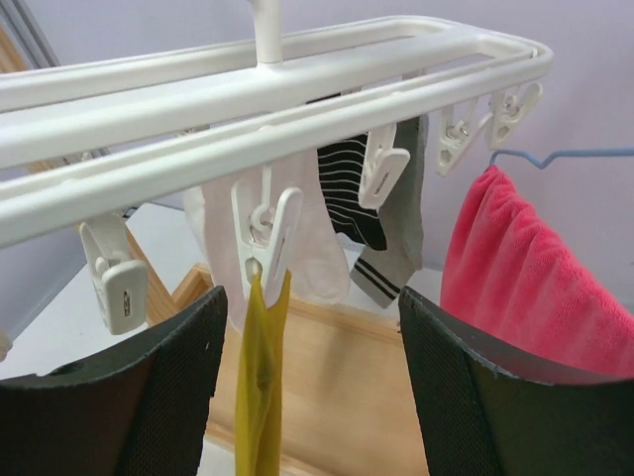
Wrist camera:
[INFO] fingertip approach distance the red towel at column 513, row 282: 92 mm
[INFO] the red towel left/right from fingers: 162 mm right
